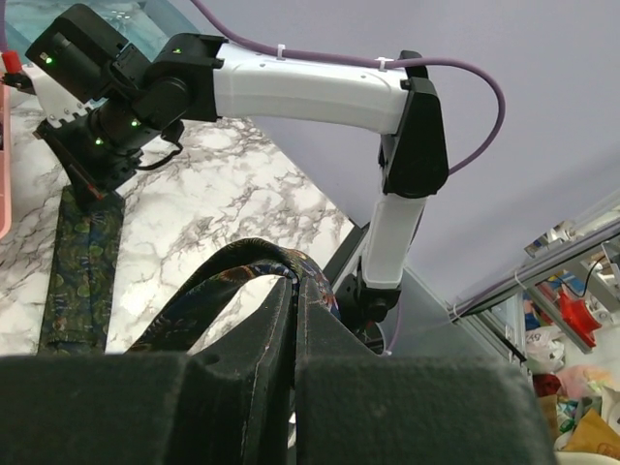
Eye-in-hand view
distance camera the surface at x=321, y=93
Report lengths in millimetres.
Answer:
Approximately 354 millimetres.
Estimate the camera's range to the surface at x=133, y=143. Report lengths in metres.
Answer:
About 0.40 metres from the camera.
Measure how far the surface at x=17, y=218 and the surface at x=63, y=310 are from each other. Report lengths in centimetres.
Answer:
Best guess: 13 centimetres.
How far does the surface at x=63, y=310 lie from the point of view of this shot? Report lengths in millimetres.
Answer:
It's about 426 millimetres away.
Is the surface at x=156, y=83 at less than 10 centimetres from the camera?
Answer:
No
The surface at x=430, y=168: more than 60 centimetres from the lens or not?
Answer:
No
